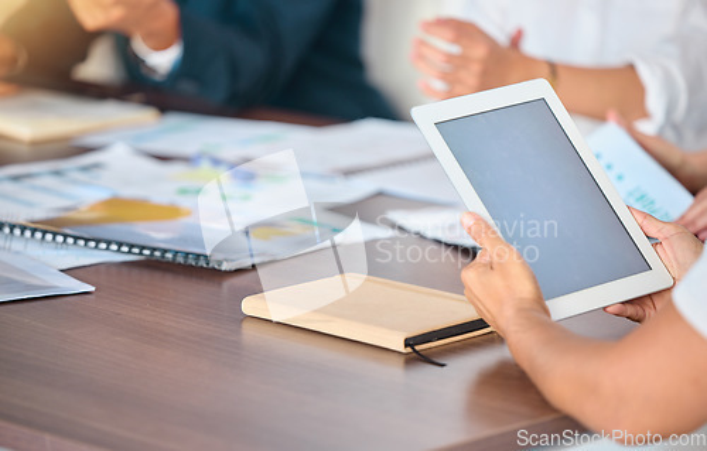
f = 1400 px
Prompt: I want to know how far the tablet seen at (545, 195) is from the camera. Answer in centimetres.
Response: 136.2 cm

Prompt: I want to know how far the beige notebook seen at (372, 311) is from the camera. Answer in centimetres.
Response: 138.1 cm

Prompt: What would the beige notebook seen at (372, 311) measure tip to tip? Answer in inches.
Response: 9.4 in

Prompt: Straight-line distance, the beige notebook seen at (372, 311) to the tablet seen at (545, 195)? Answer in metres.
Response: 0.204 m

